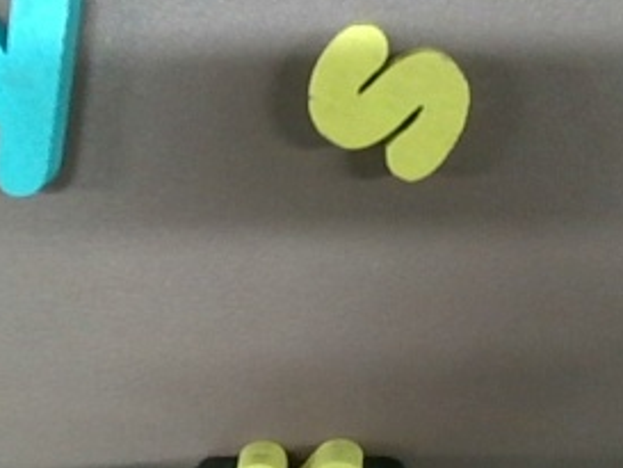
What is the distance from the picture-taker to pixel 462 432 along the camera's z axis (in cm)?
15.4

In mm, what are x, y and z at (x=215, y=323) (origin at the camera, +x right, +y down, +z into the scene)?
(-16, 15, 151)

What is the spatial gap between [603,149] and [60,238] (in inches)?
3.53

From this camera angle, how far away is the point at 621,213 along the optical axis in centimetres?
14.3

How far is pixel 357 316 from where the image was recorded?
149 millimetres

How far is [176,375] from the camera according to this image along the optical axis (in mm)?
153

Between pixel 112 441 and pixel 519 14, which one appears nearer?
pixel 519 14

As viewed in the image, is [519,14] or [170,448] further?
[170,448]

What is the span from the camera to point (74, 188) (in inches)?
5.72

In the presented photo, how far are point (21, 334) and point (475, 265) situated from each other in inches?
3.03

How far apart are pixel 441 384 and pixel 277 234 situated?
0.126 ft

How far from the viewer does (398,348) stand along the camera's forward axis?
5.92 inches

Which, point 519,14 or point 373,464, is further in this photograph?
point 373,464

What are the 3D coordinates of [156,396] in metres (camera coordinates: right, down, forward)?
(-0.026, 0.027, 0.154)

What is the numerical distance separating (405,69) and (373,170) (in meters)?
0.019

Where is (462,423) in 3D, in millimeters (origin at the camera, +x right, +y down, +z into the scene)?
(26, 33, 154)

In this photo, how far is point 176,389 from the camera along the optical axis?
15.4 centimetres

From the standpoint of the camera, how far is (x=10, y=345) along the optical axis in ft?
0.502

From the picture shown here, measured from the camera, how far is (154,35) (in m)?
0.138

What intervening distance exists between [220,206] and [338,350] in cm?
3.2

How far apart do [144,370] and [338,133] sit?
0.054 metres
